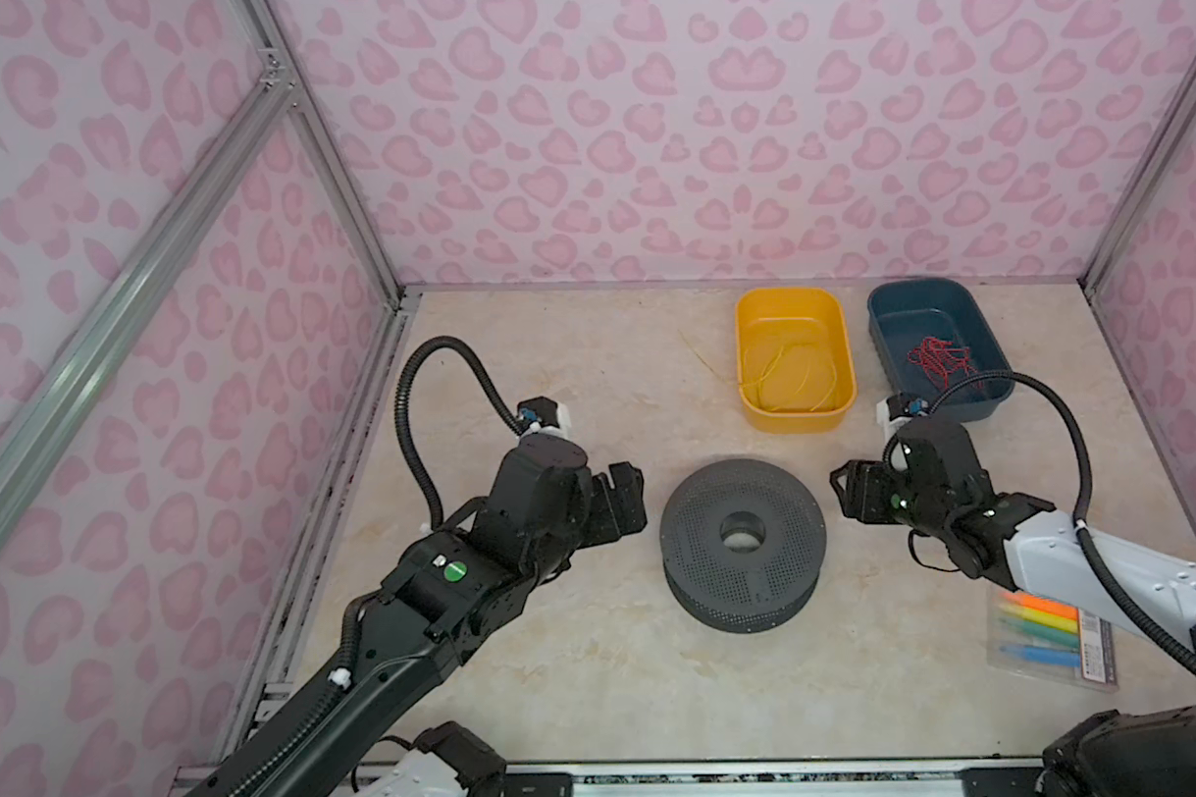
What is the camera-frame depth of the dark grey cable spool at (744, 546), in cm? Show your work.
Real span: about 19.5 cm
Opposite edges: (661, 546), (826, 546)
Span in the image = 826 - 661 = 165 px
Focal length: about 730 px
Distance from the camera = focal length * real span / span in the image = 730 * 19.5 / 165 = 86.3 cm
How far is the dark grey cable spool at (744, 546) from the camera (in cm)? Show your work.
Real span: about 20.6 cm
Opposite edges: (744, 459), (744, 633)
Span in the image = 633 - 459 = 174 px
Distance from the camera = focal length * real span / span in the image = 730 * 20.6 / 174 = 86.4 cm
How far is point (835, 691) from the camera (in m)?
0.83
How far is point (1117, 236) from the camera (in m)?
1.17
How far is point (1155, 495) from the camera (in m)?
0.98
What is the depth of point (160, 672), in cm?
75.7
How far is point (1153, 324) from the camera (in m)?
1.12
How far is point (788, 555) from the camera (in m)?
0.86
